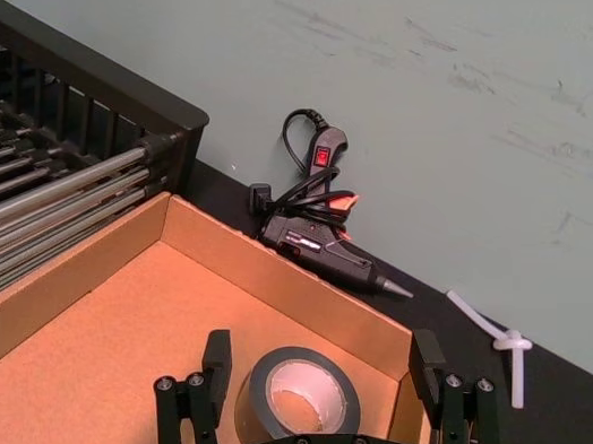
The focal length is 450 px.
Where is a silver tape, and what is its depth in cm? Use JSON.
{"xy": [301, 390], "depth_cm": 24.4}
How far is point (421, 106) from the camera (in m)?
0.325
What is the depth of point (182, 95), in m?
0.401
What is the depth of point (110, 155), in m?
0.319
